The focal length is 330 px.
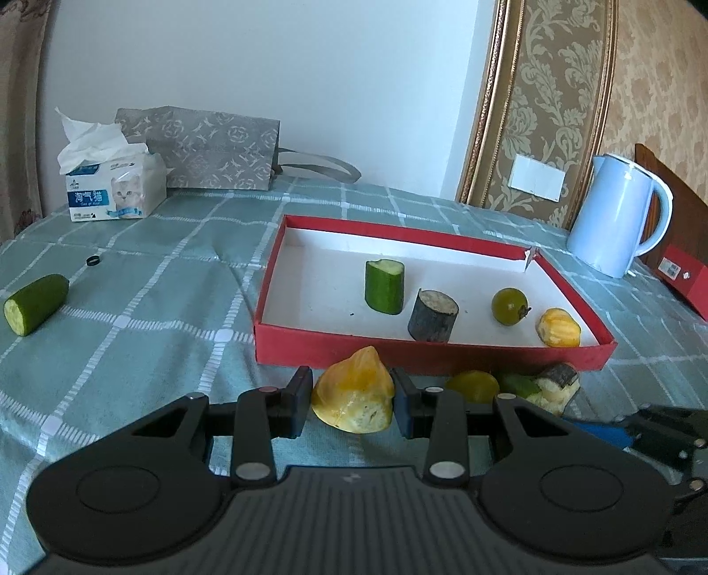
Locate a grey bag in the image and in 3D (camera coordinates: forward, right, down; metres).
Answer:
(208, 151), at (0.450, -0.223, -0.226)

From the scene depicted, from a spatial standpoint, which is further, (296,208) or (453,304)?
(296,208)

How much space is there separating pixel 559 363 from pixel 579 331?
0.266 feet

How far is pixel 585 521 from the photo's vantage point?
3.7cm

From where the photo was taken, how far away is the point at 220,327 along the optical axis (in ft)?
0.754

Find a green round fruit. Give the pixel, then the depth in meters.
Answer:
[510, 306], 0.278 meters

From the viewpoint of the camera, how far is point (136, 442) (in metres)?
0.061

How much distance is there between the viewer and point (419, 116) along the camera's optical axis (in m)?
0.716

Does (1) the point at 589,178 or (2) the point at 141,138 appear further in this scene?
(1) the point at 589,178

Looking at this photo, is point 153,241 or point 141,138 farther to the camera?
point 141,138

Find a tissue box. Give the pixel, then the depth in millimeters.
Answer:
[113, 188], 327 millimeters

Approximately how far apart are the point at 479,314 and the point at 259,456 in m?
0.275

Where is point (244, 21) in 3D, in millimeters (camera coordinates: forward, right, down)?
(550, -251, -645)

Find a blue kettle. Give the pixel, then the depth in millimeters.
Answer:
[617, 221], 472 millimeters

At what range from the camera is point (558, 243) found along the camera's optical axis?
0.581m

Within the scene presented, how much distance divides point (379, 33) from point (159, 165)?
58.6 cm

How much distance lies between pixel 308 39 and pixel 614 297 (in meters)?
0.821

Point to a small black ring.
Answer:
(92, 261)

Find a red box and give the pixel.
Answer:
(682, 277)

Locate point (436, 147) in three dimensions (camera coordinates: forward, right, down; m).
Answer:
(0.760, 0.216, -0.375)

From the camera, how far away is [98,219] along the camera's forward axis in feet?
1.130

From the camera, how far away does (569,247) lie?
57.1 cm

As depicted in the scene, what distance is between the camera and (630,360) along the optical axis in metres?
0.276
